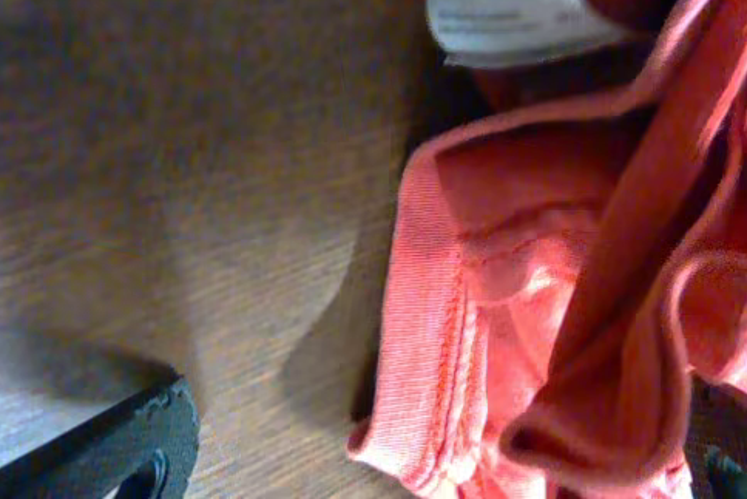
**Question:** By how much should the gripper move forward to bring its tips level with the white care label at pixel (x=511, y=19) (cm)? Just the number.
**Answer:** 0.6

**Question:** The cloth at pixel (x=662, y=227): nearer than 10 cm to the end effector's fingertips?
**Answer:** Yes.

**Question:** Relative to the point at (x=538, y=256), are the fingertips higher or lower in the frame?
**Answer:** Lower.

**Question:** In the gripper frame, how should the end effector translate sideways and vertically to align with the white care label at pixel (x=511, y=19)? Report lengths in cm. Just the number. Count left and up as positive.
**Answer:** (-1.1, 6.7)

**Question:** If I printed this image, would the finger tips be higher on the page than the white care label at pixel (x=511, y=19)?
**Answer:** No.

